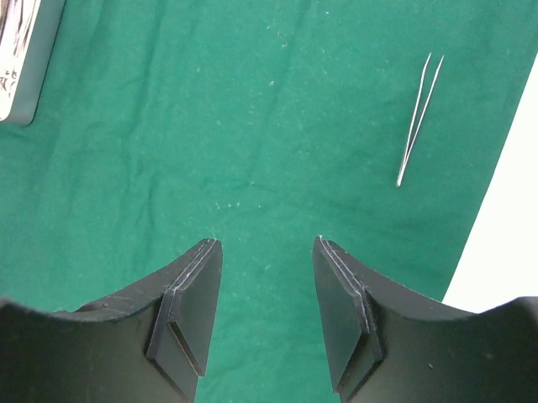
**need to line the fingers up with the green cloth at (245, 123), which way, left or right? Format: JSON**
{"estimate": "left"}

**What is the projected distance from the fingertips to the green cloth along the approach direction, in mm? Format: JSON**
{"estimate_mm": 186}

